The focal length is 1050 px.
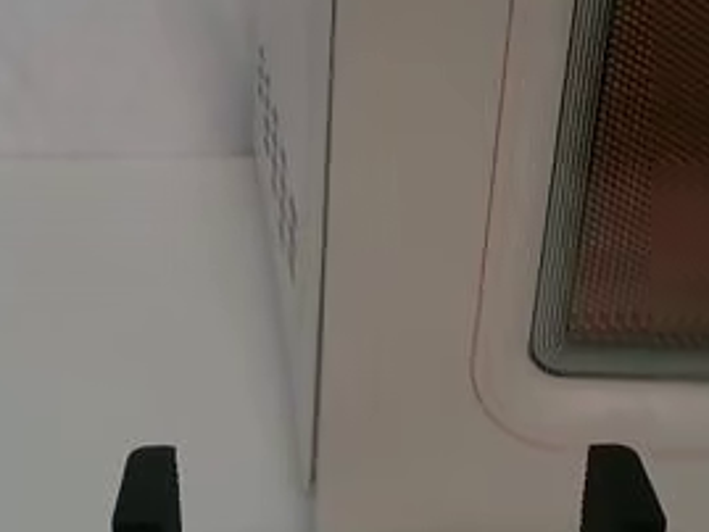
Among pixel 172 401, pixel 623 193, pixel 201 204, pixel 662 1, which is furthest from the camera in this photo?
pixel 201 204

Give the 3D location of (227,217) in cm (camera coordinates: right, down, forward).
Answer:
(-6.1, -2.4, 50.4)

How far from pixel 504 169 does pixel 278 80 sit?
164mm

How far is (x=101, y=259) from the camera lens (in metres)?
0.464

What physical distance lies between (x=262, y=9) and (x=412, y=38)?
0.254 meters

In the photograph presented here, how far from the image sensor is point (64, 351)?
0.403 meters

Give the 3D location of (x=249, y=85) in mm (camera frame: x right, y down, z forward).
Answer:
(-56, -96, 549)

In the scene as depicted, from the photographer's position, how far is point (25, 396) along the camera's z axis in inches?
14.95

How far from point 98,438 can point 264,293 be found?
0.110m

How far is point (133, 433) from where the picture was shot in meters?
0.367

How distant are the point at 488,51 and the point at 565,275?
69 mm

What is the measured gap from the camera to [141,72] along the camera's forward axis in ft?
1.761

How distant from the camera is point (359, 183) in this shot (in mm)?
246

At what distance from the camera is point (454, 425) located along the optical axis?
290mm

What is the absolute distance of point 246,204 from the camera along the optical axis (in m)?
0.520

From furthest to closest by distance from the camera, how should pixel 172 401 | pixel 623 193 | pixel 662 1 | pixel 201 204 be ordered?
pixel 201 204
pixel 172 401
pixel 623 193
pixel 662 1

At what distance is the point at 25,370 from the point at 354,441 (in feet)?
0.522

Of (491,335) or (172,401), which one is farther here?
(172,401)

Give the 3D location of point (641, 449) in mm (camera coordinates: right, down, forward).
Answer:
(80, 50, 305)

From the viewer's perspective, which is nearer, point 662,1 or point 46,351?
point 662,1

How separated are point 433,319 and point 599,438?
0.066m

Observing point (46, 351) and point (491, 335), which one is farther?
point (46, 351)

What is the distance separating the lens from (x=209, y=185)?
53.4 cm
